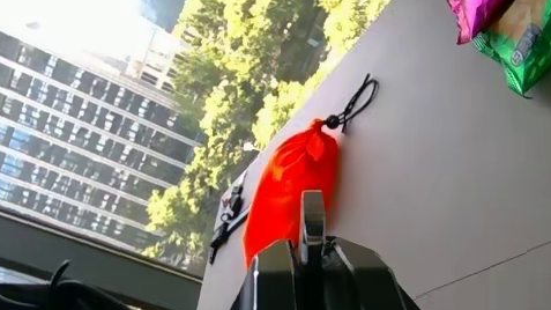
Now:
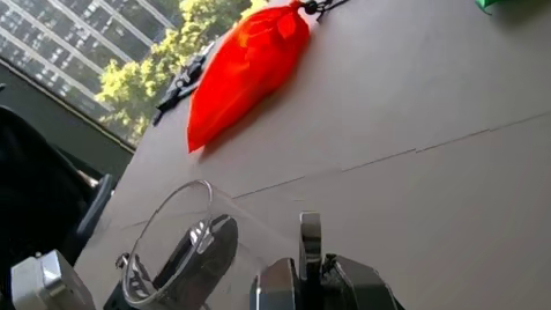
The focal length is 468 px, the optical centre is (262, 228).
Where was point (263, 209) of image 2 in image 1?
out of view
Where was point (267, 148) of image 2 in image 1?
hidden
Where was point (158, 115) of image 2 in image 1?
[212, 252]
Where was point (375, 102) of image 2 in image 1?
[436, 215]
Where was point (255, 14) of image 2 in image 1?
[283, 144]
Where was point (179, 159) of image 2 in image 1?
hidden
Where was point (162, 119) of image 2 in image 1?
[217, 256]
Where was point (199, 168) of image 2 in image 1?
hidden
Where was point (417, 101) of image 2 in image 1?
[484, 209]
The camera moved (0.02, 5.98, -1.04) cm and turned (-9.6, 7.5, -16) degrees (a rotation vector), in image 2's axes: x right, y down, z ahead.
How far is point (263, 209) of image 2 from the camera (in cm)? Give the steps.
Match in image 1: out of view, so can't triangulate
Depth by eye ~ 39.3 cm
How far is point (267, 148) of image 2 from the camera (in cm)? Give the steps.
Match in image 1: hidden, so can't triangulate
Depth by eye ~ 45.5 cm
